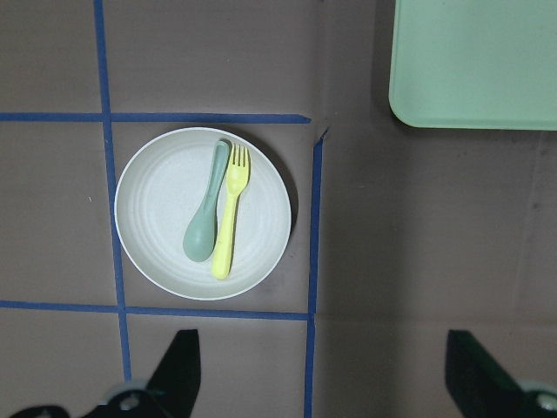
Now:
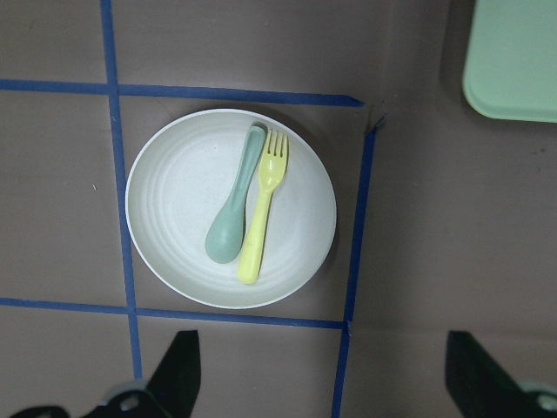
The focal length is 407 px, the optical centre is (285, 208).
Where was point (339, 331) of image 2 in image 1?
[305, 322]
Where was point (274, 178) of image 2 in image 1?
[239, 185]
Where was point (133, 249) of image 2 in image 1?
[123, 252]
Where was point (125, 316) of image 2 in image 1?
[116, 314]
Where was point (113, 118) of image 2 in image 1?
[106, 140]
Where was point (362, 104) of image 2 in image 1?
[309, 120]
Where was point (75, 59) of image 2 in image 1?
[76, 93]
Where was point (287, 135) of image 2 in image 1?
[248, 148]
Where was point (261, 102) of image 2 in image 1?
[226, 122]
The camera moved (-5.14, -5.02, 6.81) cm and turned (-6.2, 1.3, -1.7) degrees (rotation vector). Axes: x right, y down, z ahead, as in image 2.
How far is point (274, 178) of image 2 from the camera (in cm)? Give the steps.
Same point in image 1: (239, 185)
Lens distortion: small
Corrected for the turn = (239, 185) rotated by (6.2, -1.3, 1.7) degrees = (230, 139)
Parallax in x = 230 − 274 = -44 px
Pixels from centre = 230 − 285 = -55 px
Depth = (focal length × move right − pixels from centre × move ahead) / parallax = (407 × (-5.14) − (-55) × 6.81) / (-44) = (-2091.98 − (-374.55)) / (-44) = -1717.43 / (-44) = 39.0 cm
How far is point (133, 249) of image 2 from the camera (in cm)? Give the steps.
Same point in image 1: (123, 252)
Lens distortion: small
Corrected for the turn = (123, 252) rotated by (6.2, -1.3, 1.7) degrees = (112, 203)
Parallax in y = 203 − 249 = -46 px
Pixels from centre = 203 − 208 = -5 px
Depth = (focal length × move down − pixels from centre × move ahead) / parallax = (407 × (-5.02) − (-5) × 6.81) / (-46) = (-2043.14 − (-34.05)) / (-46) = -2009.09 / (-46) = 43.7 cm
